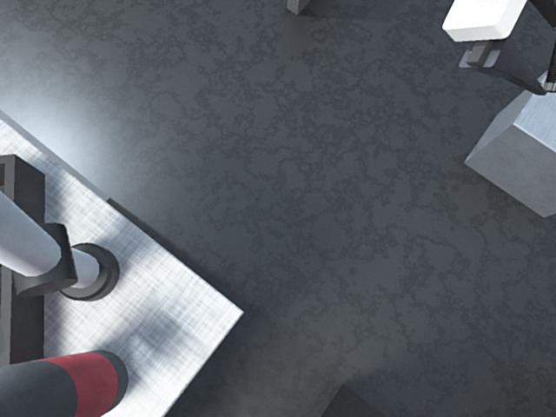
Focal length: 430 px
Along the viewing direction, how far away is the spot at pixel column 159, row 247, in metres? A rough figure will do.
0.57 m
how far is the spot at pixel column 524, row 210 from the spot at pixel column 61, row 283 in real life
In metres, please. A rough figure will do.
1.59 m
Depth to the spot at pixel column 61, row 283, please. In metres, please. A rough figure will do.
0.43 m
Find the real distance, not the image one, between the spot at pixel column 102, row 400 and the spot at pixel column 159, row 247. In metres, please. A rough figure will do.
0.20 m
